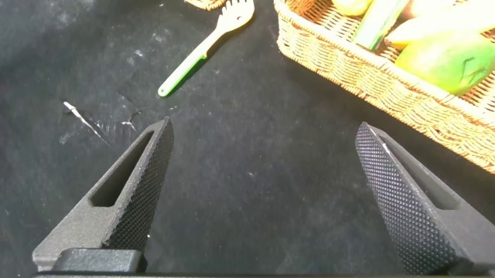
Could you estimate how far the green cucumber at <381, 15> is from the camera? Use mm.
The green cucumber at <381, 15> appears at a camera distance of 261 millimeters.
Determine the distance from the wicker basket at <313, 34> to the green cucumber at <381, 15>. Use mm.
Between the wicker basket at <313, 34> and the green cucumber at <381, 15>, the distance is 83 millimeters.
